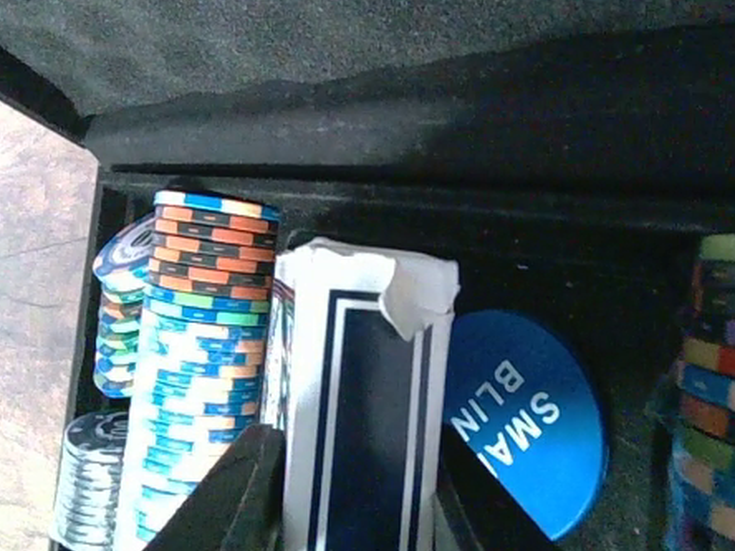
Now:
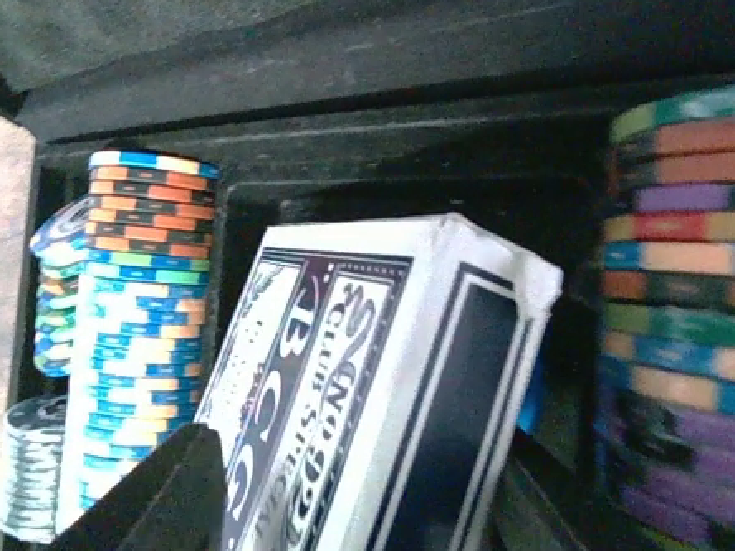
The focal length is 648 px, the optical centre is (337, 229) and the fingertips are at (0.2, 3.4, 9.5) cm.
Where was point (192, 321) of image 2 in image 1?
[250, 362]
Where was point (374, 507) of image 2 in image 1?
out of view
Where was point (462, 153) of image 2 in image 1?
[535, 234]
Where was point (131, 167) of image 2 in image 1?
[195, 210]
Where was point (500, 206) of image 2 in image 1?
[567, 276]
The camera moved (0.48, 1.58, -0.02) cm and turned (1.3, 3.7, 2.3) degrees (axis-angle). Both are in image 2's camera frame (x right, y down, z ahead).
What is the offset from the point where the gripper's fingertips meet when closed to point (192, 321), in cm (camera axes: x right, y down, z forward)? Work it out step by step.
Same point in image 1: (250, 362)
Lens distortion: small
With the camera's turn undone = (250, 362) rotated by (-1.3, -3.7, -2.3) degrees = (212, 383)
Disparity in y = 383 - 321 = 62 px
Pixels from centre = 383 - 229 = 154 px
Depth = (focal length * move down - pixels from centre * move ahead) / disparity = (648 * 1.58 - 154 * (-0.02)) / 62 = (1023.84 - (-3.08)) / 62 = 1026.92 / 62 = 16.6 cm
Right of the camera = (x - centre x) * depth / focal length = (192 - 337) * 16.6 / 648 = -3.7 cm
Down from the camera = (y - centre y) * depth / focal length = (321 - 229) * 16.6 / 648 = 2.4 cm
From the fingertips = (right, down, depth) - fingertips = (-3.7, 2.4, 16.6) - (0.2, 3.4, 9.5) = (-3.9, -1.0, 7.1) cm
Between the fingers? no
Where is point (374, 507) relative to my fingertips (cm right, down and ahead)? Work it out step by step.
Same point in image 1: out of view, so can't triangulate
Depth: about 7.6 cm
Right of the camera = (x - centre x) * depth / focal length = (374 - 337) * 7.6 / 648 = 0.4 cm
Down from the camera = (y - centre y) * depth / focal length = (507 - 229) * 7.6 / 648 = 3.3 cm
From the fingertips = (right, down, depth) - fingertips = (0.4, 3.3, 7.6) - (0.2, 3.4, 9.5) = (0.2, -0.1, -1.9) cm
Between the fingers? yes
